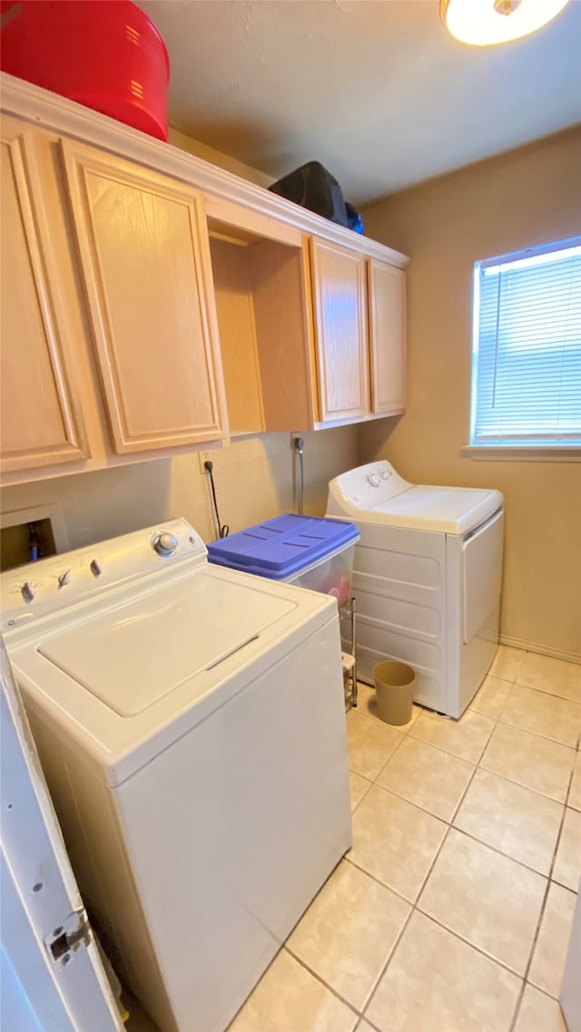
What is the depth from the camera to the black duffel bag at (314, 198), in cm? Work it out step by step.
Opposite edges: (269, 187), (348, 225)
Real span across the line of sight: about 35.8 cm
Span in the image = sqrt((348 - 269)^2 + (225 - 187)^2) = 88 px
Focal length: about 440 px
Depth = focal length * real span / span in the image = 440 * 35.8 / 88 = 179.0 cm
